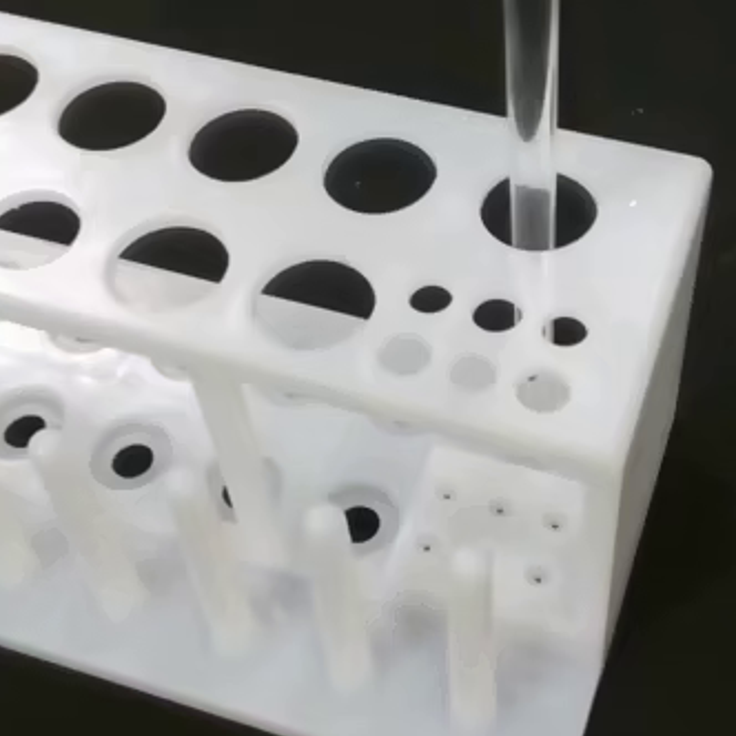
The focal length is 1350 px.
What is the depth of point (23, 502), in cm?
31.0
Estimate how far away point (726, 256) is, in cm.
35.3
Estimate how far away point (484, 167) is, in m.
0.25
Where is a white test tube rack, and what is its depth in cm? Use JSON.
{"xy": [200, 335], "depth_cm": 23.2}
